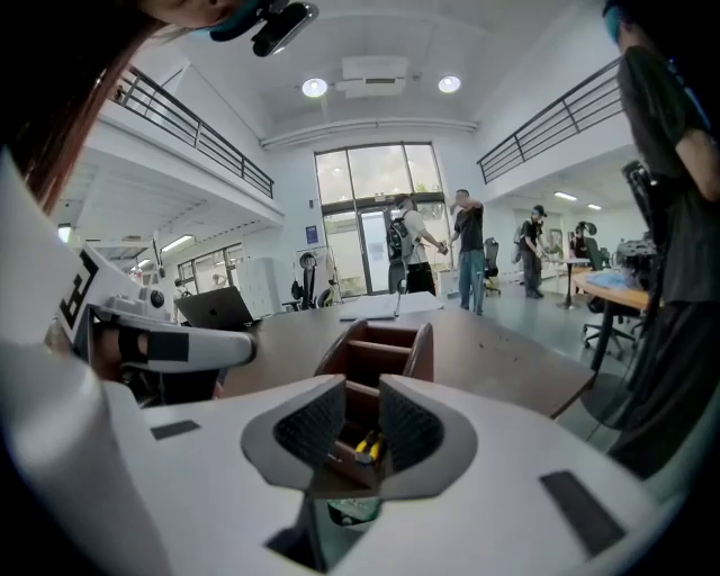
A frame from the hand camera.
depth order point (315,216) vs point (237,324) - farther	point (315,216)
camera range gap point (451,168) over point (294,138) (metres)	0.52
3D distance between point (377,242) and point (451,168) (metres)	2.97
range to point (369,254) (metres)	4.17
